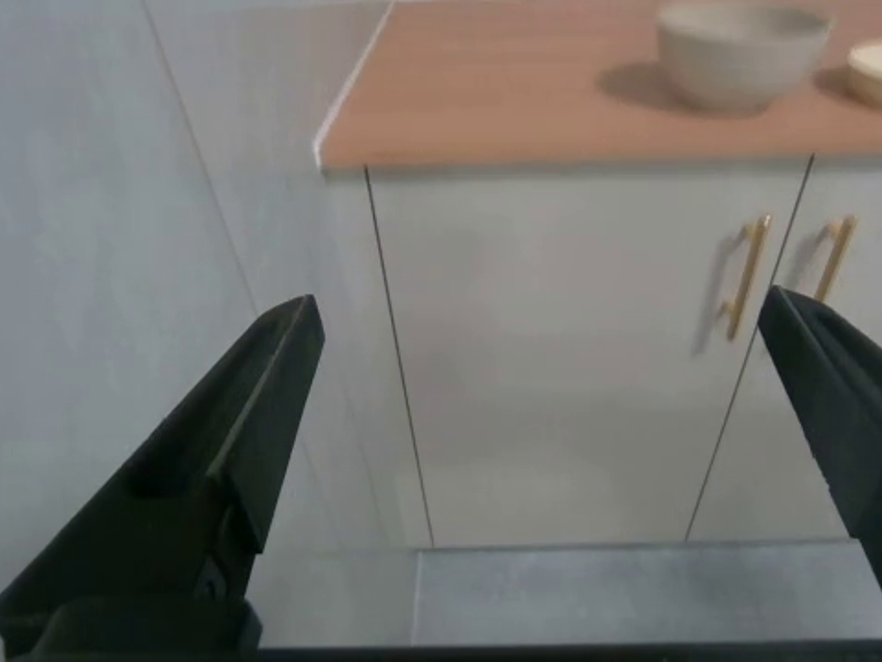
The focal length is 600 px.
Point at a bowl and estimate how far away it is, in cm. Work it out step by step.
Location: (741, 48)
Opposite edges: (660, 57), (816, 57)
Size in the image = 816 - 660 = 156 px
True size ~ 12.4 cm
Depth = focal length * true size / size in the image = 600 * 12.4 / 156 = 47.7 cm
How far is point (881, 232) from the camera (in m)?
0.58
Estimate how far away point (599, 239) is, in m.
0.57
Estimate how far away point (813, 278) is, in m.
0.61
